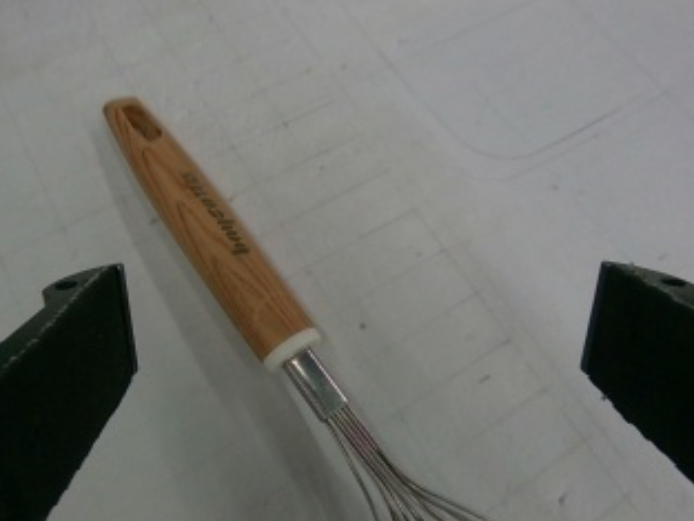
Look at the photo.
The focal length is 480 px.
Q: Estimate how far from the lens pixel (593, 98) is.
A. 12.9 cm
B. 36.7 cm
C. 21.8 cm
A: C
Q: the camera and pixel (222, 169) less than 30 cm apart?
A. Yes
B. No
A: A
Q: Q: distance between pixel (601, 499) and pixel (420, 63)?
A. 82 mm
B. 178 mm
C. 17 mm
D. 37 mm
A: B
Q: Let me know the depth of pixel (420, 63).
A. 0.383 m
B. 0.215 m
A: B
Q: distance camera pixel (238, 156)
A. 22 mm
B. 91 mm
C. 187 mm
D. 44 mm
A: C
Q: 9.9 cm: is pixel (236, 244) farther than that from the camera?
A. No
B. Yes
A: B
